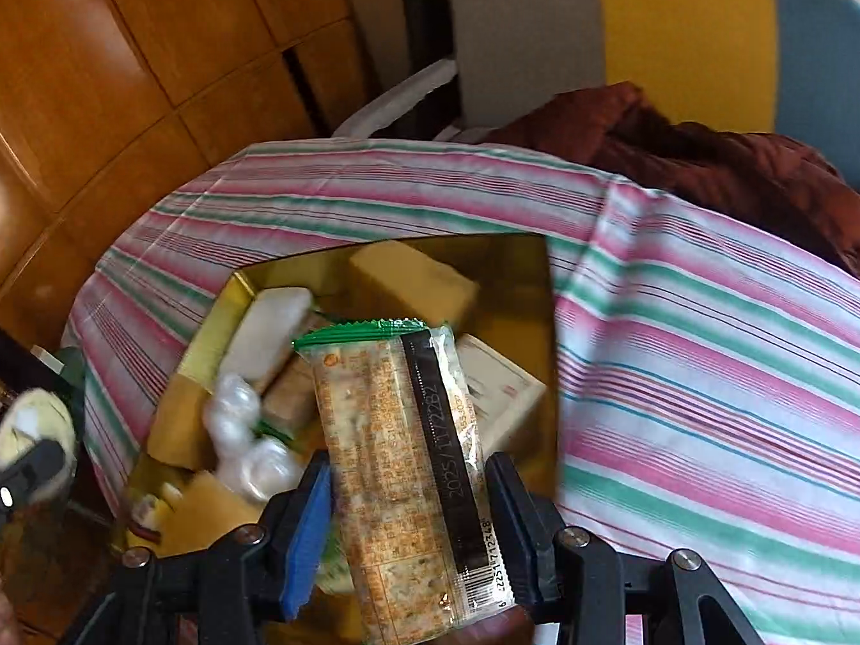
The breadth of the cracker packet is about 0.04 metres.
